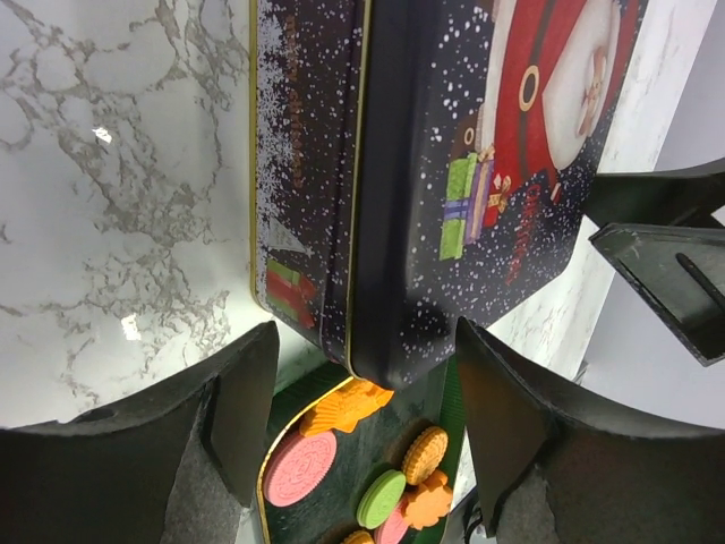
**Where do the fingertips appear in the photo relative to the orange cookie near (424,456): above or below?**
above

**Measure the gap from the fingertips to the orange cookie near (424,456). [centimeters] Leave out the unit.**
22.0

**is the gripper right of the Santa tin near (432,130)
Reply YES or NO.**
NO

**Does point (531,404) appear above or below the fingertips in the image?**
below

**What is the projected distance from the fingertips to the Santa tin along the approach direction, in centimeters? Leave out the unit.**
1.5

